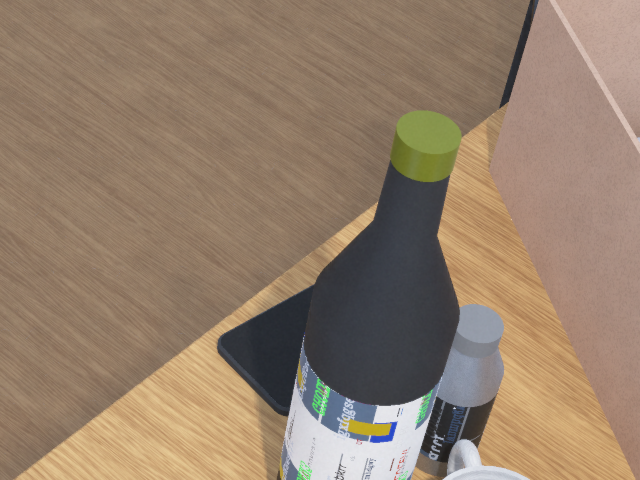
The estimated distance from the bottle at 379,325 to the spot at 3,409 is 144.1 cm.
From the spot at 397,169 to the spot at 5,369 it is 153.7 cm.
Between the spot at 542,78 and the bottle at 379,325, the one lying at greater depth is the spot at 542,78.
